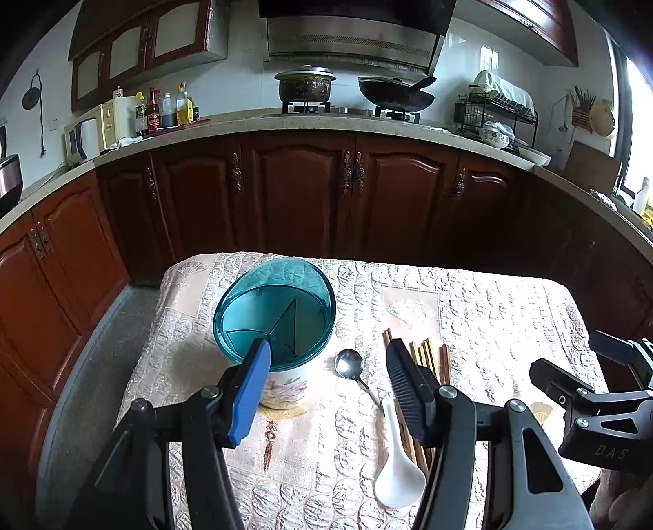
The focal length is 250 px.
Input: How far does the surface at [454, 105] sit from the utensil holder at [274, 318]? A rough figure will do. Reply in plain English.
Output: The real-world distance between the utensil holder at [274, 318] and the surface at [454, 105] is approximately 1553 mm.
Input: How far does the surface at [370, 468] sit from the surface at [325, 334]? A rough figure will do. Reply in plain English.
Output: The real-world distance between the surface at [325, 334] and the surface at [370, 468] is approximately 167 mm.
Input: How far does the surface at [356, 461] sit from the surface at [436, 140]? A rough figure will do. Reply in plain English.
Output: The real-world distance between the surface at [436, 140] and the surface at [356, 461] is approximately 927 mm.
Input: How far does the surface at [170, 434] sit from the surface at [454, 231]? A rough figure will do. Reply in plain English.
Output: The real-world distance between the surface at [454, 231] and the surface at [170, 434] is approximately 1117 mm.
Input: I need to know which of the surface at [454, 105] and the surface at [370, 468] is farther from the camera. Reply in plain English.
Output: Between the surface at [370, 468] and the surface at [454, 105], the one that lies farther from the camera is the surface at [454, 105].
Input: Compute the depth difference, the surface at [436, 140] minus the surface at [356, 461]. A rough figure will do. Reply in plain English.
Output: The range offset of the surface at [436, 140] beyond the surface at [356, 461] is 500 mm.
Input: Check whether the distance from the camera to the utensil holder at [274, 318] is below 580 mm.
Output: Yes
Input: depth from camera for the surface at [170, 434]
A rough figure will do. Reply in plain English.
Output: Seen from the camera, the surface at [170, 434] lies at a depth of 59 mm.
